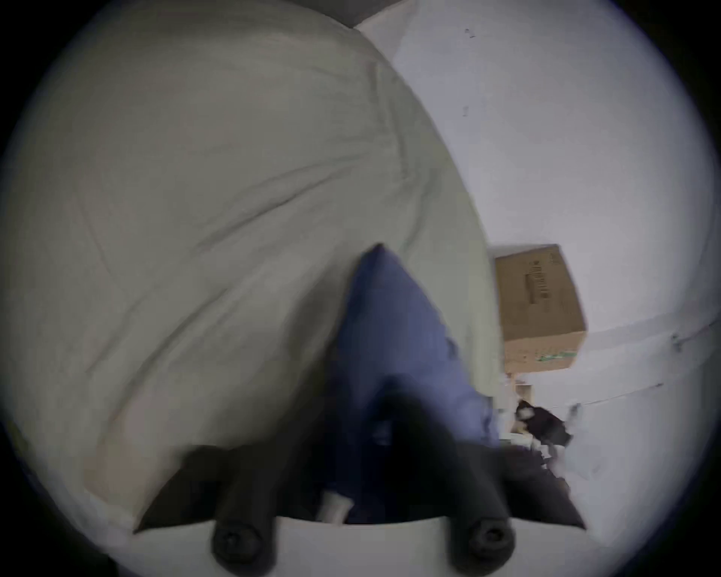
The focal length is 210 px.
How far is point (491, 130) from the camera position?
0.664m

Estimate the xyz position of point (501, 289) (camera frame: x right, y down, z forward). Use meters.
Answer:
(0.822, -0.003, 1.083)

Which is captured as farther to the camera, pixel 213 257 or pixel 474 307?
pixel 474 307

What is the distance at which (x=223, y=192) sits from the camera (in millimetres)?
80

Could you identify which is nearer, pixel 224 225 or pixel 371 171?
pixel 224 225

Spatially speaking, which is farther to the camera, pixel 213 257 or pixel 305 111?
pixel 305 111

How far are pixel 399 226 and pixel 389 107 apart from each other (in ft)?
0.899

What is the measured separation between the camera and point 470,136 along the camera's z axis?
0.733 metres

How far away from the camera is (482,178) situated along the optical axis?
88.0 cm

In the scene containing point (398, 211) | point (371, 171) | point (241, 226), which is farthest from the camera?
point (398, 211)

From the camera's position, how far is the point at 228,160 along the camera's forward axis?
0.082 m

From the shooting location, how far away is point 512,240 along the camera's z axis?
1.087m

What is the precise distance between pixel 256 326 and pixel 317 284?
42 millimetres

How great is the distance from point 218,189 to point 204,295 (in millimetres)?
50

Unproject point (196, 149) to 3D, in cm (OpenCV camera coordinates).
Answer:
(-7.9, -6.7, 6.7)

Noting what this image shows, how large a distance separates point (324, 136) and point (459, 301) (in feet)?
1.030

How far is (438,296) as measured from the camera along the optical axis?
0.859ft

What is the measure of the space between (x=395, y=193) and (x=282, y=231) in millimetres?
159

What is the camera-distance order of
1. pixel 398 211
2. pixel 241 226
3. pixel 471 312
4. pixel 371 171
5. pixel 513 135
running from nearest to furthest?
pixel 241 226
pixel 371 171
pixel 398 211
pixel 471 312
pixel 513 135

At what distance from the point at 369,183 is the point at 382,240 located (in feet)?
0.187

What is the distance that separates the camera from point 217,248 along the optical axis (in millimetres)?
76

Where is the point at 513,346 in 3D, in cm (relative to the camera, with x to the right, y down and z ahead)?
(79.9, 30.0, 90.8)

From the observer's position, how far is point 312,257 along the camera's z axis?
4.59 inches
